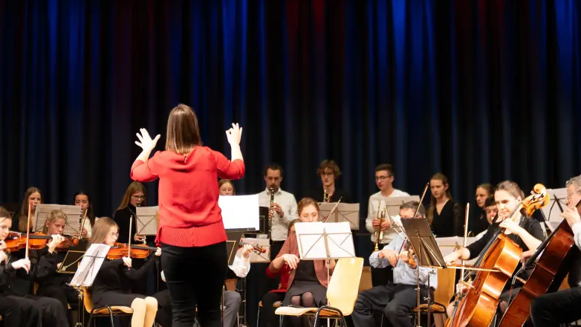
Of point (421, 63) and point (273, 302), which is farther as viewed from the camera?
point (421, 63)

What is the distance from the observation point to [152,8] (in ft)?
33.4

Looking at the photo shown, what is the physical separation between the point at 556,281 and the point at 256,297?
4.75 metres

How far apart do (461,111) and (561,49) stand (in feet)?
4.16

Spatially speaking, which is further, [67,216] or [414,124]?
[414,124]

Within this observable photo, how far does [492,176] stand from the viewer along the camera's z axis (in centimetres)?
1012

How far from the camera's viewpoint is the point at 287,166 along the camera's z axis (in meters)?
10.1

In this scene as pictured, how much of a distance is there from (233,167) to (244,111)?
5.69 meters

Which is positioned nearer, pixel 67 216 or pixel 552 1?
pixel 67 216

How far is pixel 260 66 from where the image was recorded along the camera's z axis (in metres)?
10.3

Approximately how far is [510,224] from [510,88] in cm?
519

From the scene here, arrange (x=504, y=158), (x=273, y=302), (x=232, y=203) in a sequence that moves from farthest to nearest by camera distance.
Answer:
(x=504, y=158), (x=273, y=302), (x=232, y=203)

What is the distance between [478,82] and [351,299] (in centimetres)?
442

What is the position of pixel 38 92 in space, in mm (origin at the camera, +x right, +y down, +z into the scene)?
(-2812, -790, 10172)

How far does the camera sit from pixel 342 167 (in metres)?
10.1

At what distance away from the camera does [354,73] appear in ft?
33.6

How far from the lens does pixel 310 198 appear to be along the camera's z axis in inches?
314

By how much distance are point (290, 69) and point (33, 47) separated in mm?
2875

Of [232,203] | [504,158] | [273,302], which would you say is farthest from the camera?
[504,158]

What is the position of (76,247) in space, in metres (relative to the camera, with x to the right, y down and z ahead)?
(-1.70, 0.66, 7.22)

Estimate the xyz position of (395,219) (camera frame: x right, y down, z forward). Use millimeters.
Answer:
(880, 471, 7747)

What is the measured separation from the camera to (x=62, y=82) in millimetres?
10198

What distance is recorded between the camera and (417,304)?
6.99m
